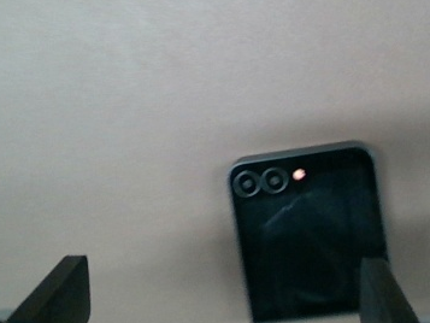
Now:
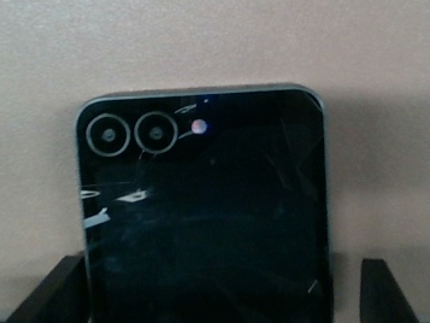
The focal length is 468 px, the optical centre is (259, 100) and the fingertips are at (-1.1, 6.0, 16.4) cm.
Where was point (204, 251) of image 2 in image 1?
[310, 247]
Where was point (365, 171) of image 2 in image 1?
[408, 170]
